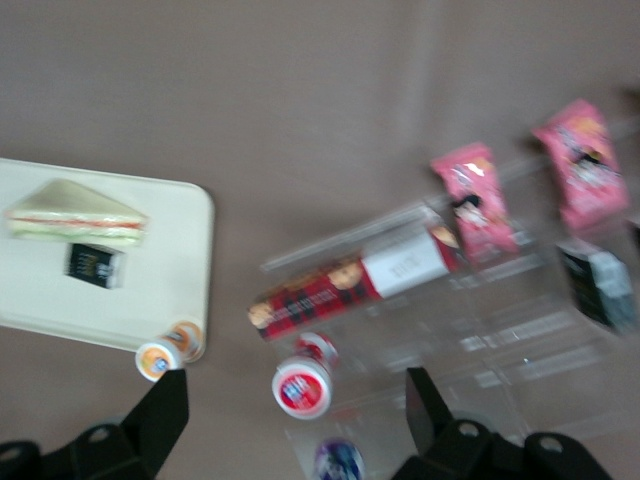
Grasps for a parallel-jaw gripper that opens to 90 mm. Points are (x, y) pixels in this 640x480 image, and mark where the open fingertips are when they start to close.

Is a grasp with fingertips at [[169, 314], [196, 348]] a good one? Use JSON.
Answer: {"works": false, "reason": "slips"}

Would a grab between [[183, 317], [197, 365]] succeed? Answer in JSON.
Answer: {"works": false, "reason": "slips"}

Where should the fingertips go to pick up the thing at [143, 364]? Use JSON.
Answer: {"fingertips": [[151, 330], [178, 363]]}

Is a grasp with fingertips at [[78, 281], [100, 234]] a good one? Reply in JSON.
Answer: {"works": true}

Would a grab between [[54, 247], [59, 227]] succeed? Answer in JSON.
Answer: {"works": true}

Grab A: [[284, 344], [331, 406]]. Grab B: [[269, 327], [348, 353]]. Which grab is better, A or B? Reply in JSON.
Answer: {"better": "A", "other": "slips"}

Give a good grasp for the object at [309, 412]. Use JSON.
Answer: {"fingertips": [[272, 361], [343, 392]]}

